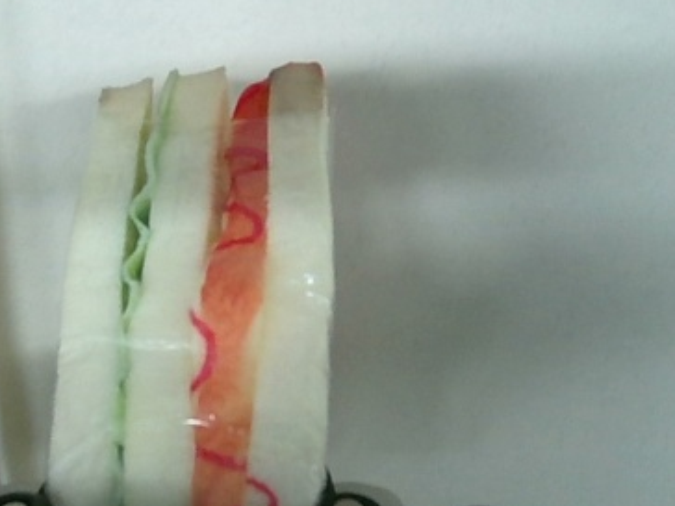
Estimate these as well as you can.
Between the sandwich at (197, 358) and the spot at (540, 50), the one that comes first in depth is the sandwich at (197, 358).
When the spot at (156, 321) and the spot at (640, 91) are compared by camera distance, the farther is the spot at (640, 91).
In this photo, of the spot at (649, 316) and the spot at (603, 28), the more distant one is the spot at (649, 316).
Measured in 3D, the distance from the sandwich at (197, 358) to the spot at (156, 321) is 0.01 m.
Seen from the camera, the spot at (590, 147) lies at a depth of 0.20 m.
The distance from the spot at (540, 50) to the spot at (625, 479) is 0.14 m.
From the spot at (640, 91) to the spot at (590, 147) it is 0.02 m.
